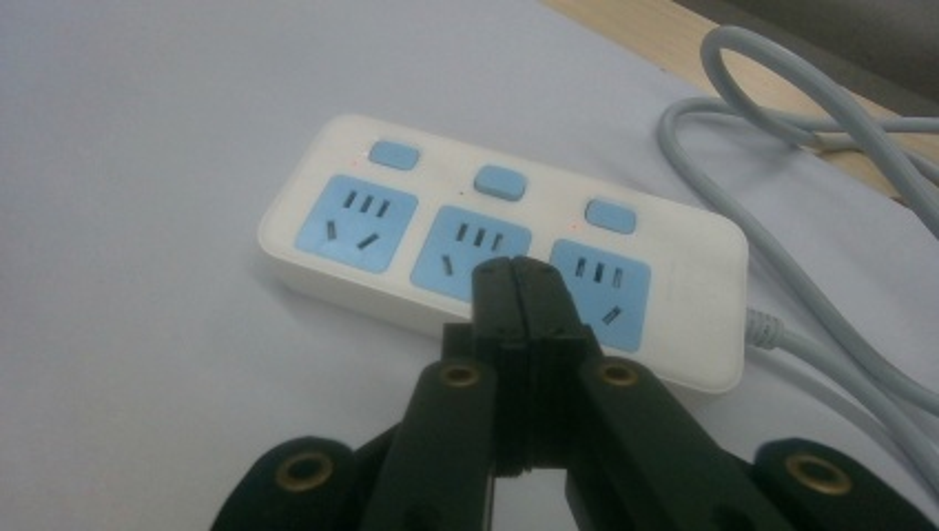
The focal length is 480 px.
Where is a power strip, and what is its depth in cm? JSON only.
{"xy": [406, 204], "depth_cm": 17.3}
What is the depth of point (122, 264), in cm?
18.8
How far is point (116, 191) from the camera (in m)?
0.205
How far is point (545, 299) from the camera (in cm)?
9.3
